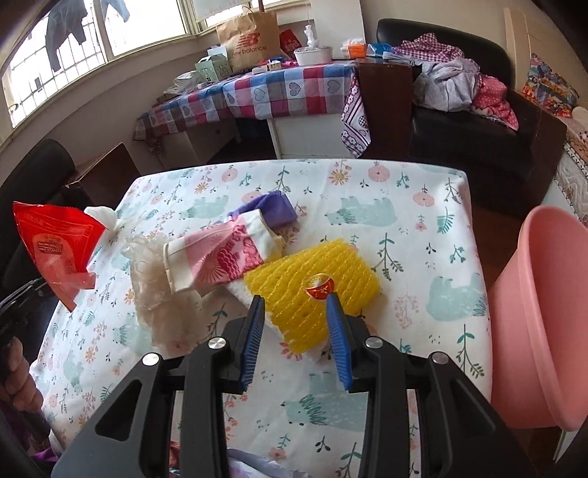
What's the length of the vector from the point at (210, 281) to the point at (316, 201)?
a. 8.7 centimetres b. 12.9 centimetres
b
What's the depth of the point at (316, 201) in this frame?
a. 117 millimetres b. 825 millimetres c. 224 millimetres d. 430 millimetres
c
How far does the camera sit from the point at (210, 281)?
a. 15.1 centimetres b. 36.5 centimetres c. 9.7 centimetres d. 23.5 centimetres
a
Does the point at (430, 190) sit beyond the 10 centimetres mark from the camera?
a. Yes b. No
a
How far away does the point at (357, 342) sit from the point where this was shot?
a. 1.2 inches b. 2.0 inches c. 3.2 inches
c
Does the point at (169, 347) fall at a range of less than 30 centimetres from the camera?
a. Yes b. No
a
